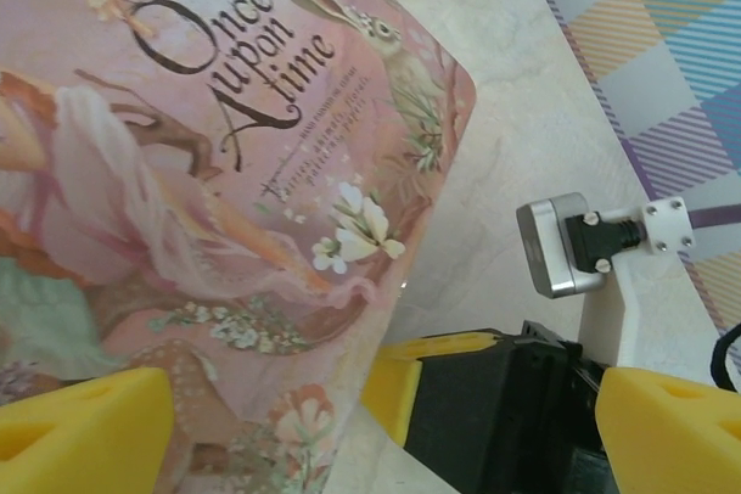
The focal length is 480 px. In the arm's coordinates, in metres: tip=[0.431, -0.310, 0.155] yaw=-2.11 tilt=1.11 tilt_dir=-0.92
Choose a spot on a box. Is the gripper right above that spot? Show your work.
Box: pixel (242, 163)
Spot straight below the gripper: (270, 421)
Error right in the image ≈ -0.020 m
Error up in the image ≈ 0.073 m
Image right, in the arm's axes = (cos(yaw), sin(yaw)) = (cos(-2.11), sin(-2.11)) = (-0.513, -0.858)
Image up, in the arm's axes = (-sin(yaw), cos(yaw)) = (0.858, -0.513)
Move = error right × image right + error up × image up = -0.020 × (-0.513, -0.858) + 0.073 × (0.858, -0.513) = (0.073, -0.020) m
Goal = tip + move = (0.431, -0.310) + (0.073, -0.020) = (0.504, -0.330) m
Length of the move = √(0.073² + (-0.020)²) = 0.076 m
Lined up (within 0.02 m)? 0.076 ≥ 0.02, so no
